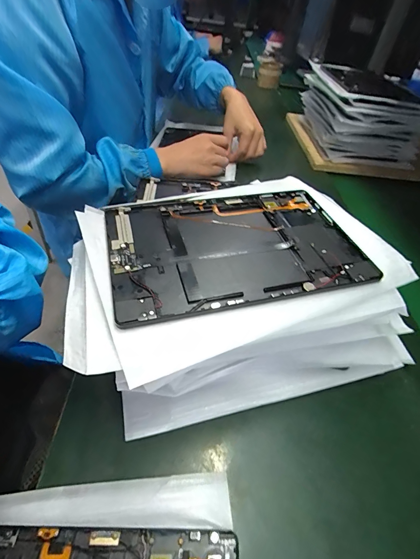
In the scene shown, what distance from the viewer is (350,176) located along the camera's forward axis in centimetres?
63.7

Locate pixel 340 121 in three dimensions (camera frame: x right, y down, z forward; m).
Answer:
(0.221, -0.268, 0.530)

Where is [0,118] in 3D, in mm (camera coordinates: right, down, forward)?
(-264, -203, 394)

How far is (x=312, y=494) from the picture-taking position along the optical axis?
252 mm

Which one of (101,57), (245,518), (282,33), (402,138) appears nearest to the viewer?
(245,518)

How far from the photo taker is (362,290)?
27.3cm

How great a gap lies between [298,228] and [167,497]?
26.6 cm

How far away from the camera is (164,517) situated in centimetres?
22.9

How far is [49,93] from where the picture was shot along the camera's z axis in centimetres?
39.7

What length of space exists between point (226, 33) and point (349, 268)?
101.5 centimetres

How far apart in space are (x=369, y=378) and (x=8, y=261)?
13.43 inches

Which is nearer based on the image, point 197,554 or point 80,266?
point 197,554

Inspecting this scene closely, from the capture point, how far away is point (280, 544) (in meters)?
0.230

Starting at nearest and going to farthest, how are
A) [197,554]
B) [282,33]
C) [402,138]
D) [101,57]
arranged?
[197,554] → [101,57] → [402,138] → [282,33]

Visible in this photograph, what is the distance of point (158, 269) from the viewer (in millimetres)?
276

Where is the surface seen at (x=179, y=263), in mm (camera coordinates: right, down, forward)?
(-27, -15, 280)

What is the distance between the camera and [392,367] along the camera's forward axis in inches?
12.40

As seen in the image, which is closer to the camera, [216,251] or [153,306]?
[153,306]

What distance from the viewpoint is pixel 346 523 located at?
241 mm

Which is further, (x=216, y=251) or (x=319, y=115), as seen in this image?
(x=319, y=115)

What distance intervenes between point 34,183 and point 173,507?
0.429m

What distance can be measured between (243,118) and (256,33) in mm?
895

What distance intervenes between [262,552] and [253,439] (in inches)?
2.95
